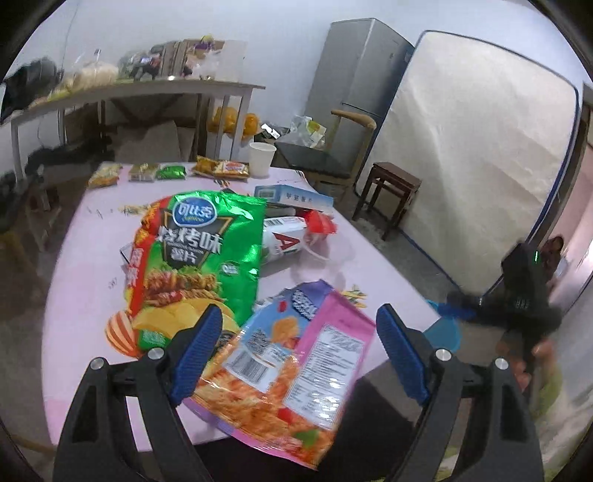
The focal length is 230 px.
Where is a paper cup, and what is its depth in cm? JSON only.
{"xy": [262, 158], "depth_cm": 56.1}
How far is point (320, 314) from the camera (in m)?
0.268
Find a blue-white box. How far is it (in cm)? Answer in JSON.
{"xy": [297, 197], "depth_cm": 35.4}
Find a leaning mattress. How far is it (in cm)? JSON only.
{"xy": [474, 156], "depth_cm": 106.3}
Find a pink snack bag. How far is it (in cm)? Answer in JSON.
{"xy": [293, 367], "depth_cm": 21.0}
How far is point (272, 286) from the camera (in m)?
0.315
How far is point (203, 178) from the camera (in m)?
0.518
